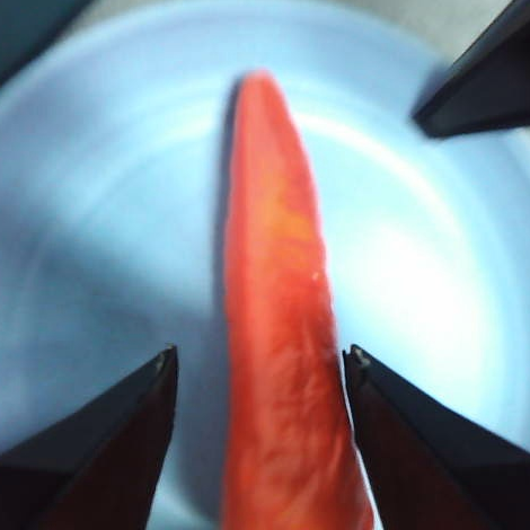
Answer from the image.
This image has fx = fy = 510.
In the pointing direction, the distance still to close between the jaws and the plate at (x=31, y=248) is 2.5 centimetres.
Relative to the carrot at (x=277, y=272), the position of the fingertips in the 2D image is lower.
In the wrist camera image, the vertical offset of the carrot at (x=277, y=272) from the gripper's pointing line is 1.4 centimetres up.
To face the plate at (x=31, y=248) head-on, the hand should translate 6.7 centimetres left and 2.3 centimetres up.
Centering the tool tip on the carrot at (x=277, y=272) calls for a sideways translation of 0.4 centimetres right.
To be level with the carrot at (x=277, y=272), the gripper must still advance 2.9 centimetres.
